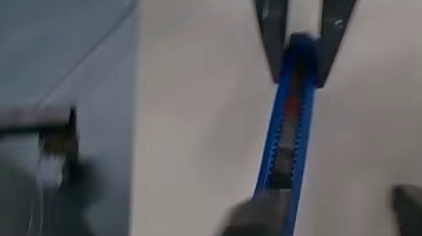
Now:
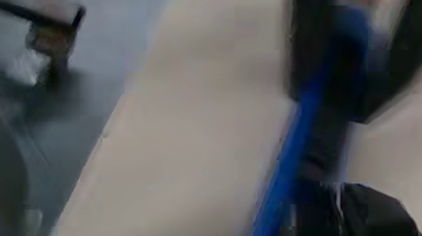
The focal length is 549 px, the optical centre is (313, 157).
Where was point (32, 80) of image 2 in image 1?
[58, 180]
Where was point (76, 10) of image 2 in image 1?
[69, 109]
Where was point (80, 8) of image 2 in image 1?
[72, 106]
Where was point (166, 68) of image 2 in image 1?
[157, 92]
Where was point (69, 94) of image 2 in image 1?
[92, 180]
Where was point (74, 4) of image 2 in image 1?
[65, 105]
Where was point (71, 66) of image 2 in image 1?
[82, 157]
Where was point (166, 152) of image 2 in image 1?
[175, 132]
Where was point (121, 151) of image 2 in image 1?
[153, 141]
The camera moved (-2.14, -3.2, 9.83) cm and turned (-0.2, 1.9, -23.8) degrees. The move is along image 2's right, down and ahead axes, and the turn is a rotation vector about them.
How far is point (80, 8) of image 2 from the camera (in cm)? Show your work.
Match in image 1: (72, 106)
Lens distortion: small
With the camera's turn undone = (72, 106) rotated by (0.2, -1.9, 23.8) degrees = (93, 5)
Disparity in x = 93 - 80 = 13 px
Pixels from centre = 93 - 313 = -220 px
Depth = (focal length * move right - pixels from centre * move ahead) / disparity = (549 * (-2.14) - (-220) * 9.83) / 13 = (-1174.86 - (-2162.6)) / 13 = 987.74 / 13 = 76.0 cm
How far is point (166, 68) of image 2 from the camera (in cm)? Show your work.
Match in image 1: (157, 92)
Lens distortion: small
With the camera's turn undone = (157, 92) rotated by (0.2, -1.9, 23.8) degrees = (178, 28)
Disparity in y = 28 - 68 = -40 px
Pixels from centre = 28 - 157 = -129 px
Depth = (focal length * move down - pixels from centre * move ahead) / disparity = (549 * (-3.2) - (-129) * 9.83) / (-40) = (-1756.8 - (-1268.07)) / (-40) = -488.73 / (-40) = 12.2 cm
